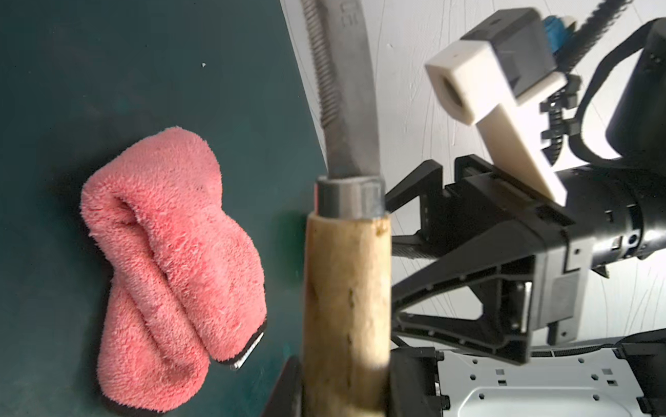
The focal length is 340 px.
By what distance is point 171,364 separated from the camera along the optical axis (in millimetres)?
207

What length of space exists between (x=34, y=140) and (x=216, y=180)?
0.091 metres

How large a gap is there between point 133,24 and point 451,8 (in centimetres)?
45.1

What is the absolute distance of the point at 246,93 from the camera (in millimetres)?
384

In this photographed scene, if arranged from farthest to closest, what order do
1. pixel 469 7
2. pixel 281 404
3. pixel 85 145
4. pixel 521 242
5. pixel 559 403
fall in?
pixel 469 7 → pixel 559 403 → pixel 85 145 → pixel 521 242 → pixel 281 404

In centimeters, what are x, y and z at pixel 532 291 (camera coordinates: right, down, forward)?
(9.1, 3.5, 15.6)

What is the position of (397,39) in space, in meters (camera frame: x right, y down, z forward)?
(0.106, -0.259, 0.542)

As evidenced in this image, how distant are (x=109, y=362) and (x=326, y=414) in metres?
0.170

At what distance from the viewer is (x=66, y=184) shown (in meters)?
0.189

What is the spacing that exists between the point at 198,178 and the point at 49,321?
0.309 feet

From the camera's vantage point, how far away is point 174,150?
20.2cm

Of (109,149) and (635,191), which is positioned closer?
(635,191)

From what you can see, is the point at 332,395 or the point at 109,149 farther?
the point at 109,149

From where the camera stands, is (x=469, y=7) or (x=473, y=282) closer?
(x=473, y=282)

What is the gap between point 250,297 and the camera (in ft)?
0.715

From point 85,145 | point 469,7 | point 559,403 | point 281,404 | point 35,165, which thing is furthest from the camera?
point 469,7

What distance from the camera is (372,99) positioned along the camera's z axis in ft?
0.215

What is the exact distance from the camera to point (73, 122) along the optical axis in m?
0.196

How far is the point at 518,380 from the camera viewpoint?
37.6cm

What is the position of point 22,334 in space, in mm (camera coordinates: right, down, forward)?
(-140, 53, 164)

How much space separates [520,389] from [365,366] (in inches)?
15.46

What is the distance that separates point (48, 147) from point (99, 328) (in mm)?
94

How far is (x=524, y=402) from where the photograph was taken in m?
0.371
